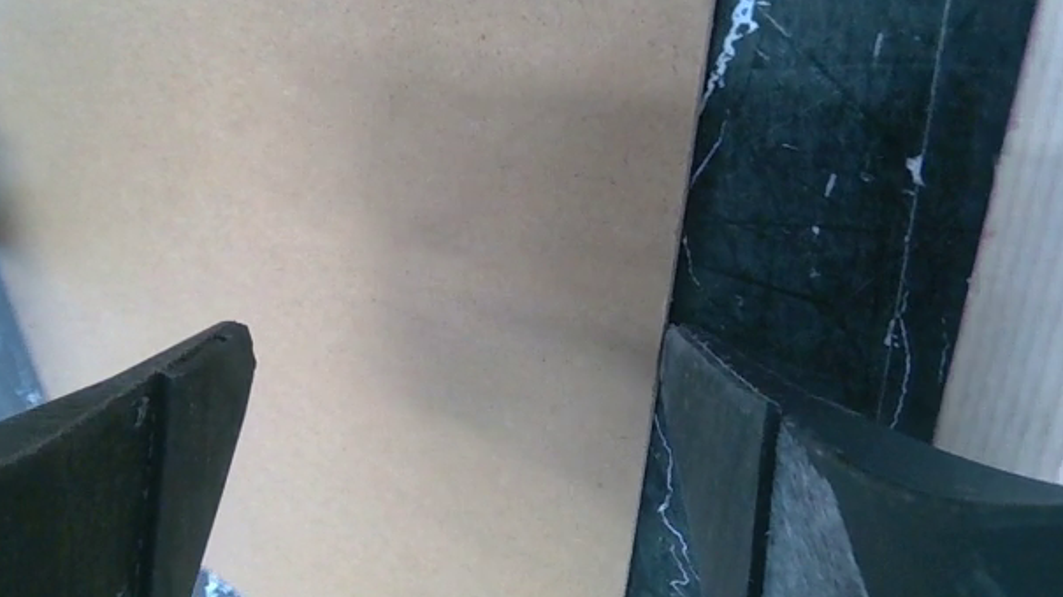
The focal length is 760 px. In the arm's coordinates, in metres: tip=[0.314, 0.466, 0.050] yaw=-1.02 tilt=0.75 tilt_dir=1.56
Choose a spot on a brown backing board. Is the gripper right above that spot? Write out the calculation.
Brown backing board: pixel (317, 44)
Going straight down, the gripper lands at: (526, 286)
Error right in the picture ≈ -0.056 m
Error up in the picture ≈ 0.045 m
Picture right, in the arm's axes = (cos(yaw), sin(yaw)) = (cos(-1.02), sin(-1.02)) = (0.523, -0.852)
Picture up, in the arm's axes = (-sin(yaw), cos(yaw)) = (0.852, 0.523)
Move = error right × picture right + error up × picture up = -0.056 × (0.523, -0.852) + 0.045 × (0.852, 0.523) = (0.009, 0.071) m
Target = tip + move = (0.314, 0.466) + (0.009, 0.071) = (0.323, 0.537) m
Length of the move = √(0.009² + 0.071²) = 0.072 m
Lined up (within 0.02 m)? 0.072 ≥ 0.02, so no
